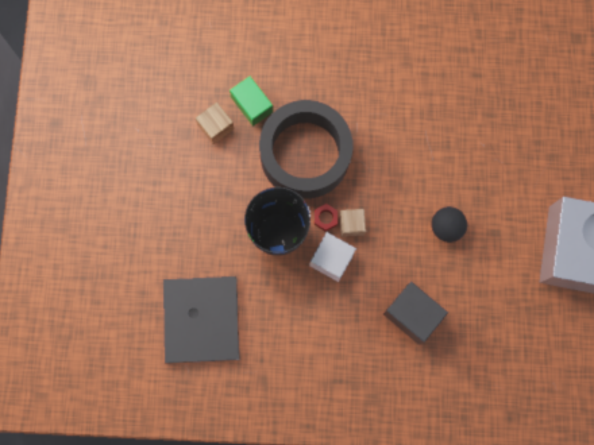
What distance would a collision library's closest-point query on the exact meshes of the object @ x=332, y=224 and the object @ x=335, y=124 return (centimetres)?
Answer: 1.3 centimetres
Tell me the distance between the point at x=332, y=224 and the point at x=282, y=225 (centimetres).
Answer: 5.6 centimetres
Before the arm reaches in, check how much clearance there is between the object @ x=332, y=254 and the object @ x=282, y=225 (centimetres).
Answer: 1.9 centimetres
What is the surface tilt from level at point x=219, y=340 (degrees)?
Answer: 0 degrees
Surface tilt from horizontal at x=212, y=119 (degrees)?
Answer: 0 degrees
